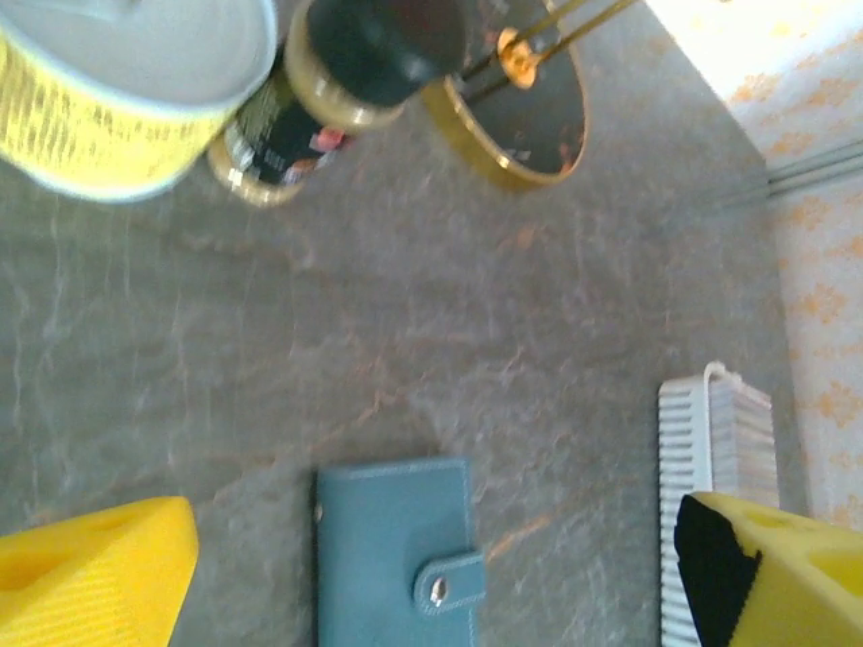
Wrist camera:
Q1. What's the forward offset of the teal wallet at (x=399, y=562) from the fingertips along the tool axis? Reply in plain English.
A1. Depth-wise, along the approach, the teal wallet at (x=399, y=562) lies in front of the fingers by 3.1in.

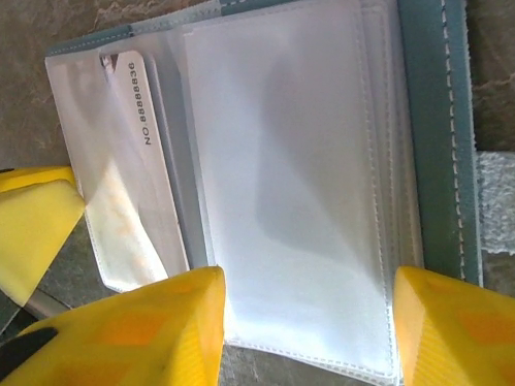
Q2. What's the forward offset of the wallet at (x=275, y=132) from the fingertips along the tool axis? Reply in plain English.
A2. Depth-wise, along the approach, the wallet at (x=275, y=132) lies in front of the fingers by 0.7in.

